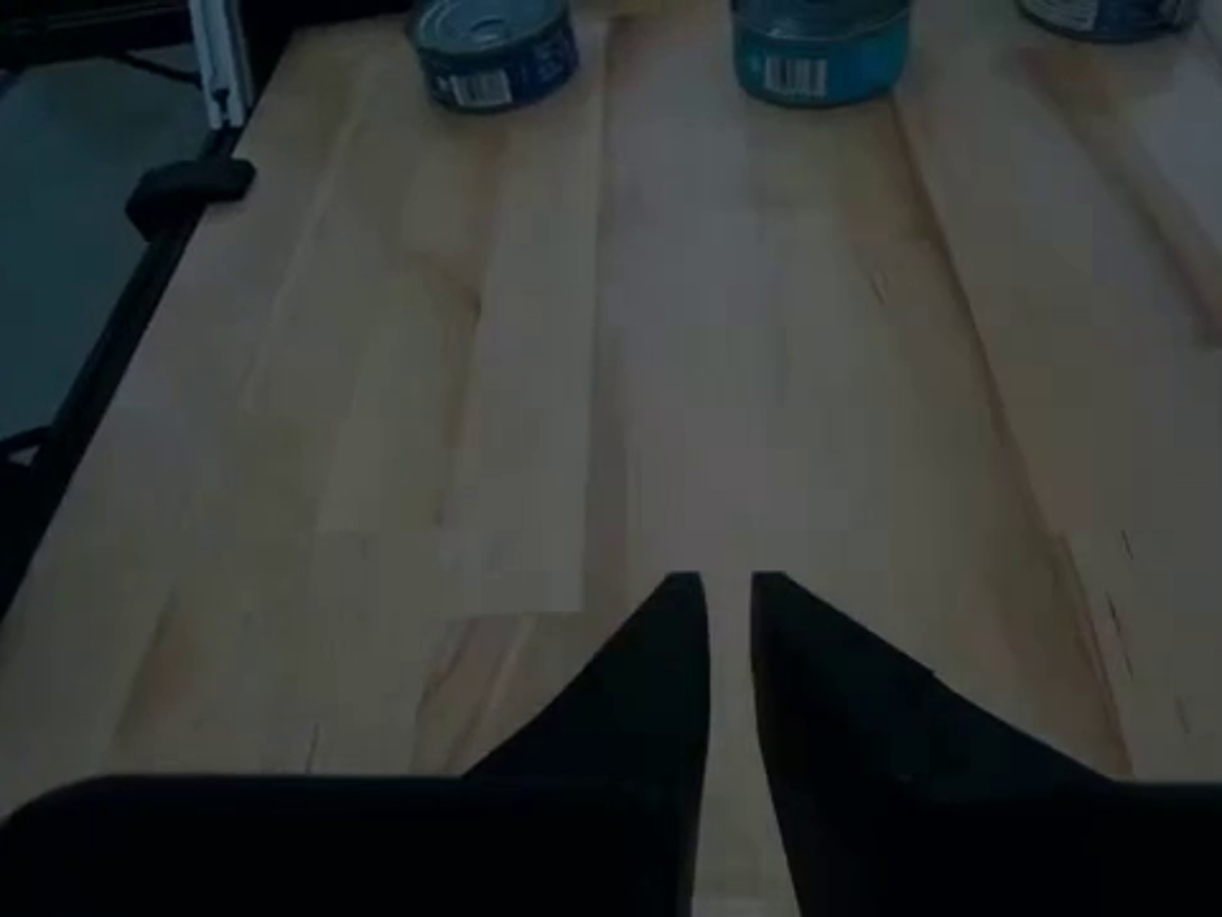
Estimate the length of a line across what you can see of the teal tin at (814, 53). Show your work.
True size ≈ 8.0 cm
Endpoints: (734, 53), (907, 53)
Size in pixels = 907 − 734 = 173 px
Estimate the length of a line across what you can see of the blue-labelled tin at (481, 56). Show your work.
True size ≈ 7.9 cm
Endpoints: (418, 56), (576, 56)
Size in pixels = 576 − 418 = 158 px
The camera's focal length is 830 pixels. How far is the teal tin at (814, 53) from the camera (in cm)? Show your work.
Distance from the camera = focal length × true size / size in pixels = 830 × 8.0 / 173 = 38.4 cm
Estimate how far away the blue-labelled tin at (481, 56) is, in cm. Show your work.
Distance from the camera = focal length × true size / size in pixels = 830 × 7.9 / 158 = 41.5 cm
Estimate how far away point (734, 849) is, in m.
0.201
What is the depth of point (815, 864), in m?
0.078
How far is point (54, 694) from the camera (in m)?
0.249
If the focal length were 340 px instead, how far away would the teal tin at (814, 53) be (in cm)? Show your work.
Distance from the camera = focal length × true size / size in pixels = 340 × 8.0 / 173 = 15.7 cm
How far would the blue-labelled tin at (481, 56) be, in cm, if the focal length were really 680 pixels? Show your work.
Distance from the camera = focal length × true size / size in pixels = 680 × 7.9 / 158 = 34.0 cm
